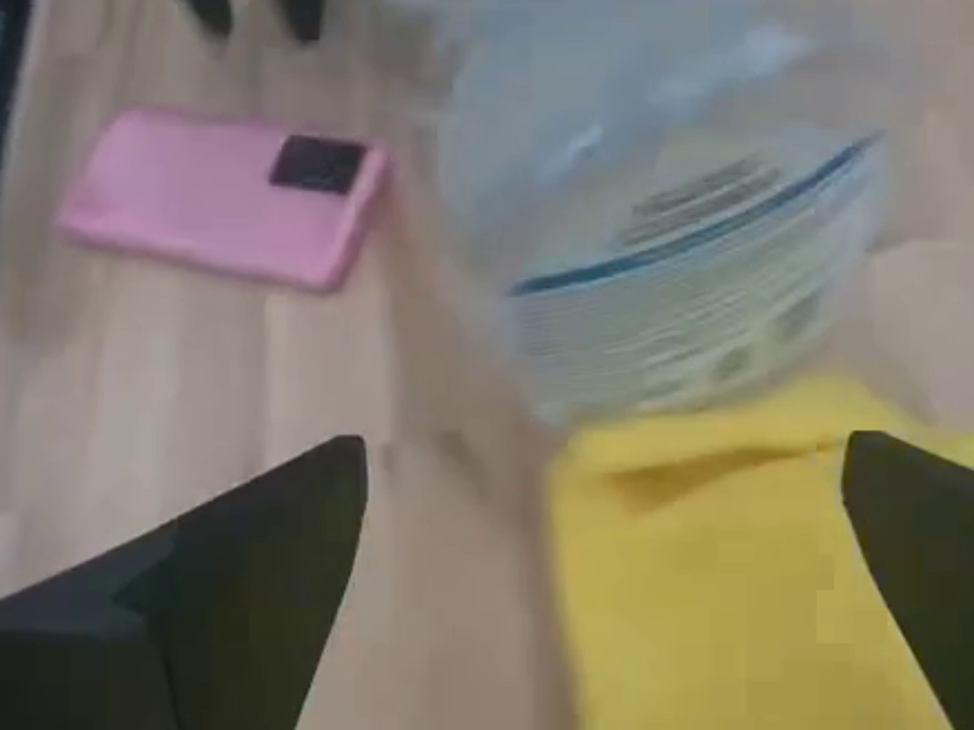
(1) left or right of the jaws: the cloth located at (733, 629)
A) right
B) left
Solution: A
(2) Which ways, and how much each, should the gripper shift so its fingertips land on the pink phone located at (229, 196)?
A) left 5.7 in / up 0.1 in / forward 8.6 in
B) right 5.7 in / up 0.1 in / forward 8.6 in
Solution: A
(3) Self-check: in my camera frame, up or down to aim at the cloth located at (733, 629)?
A) down
B) up
Solution: A
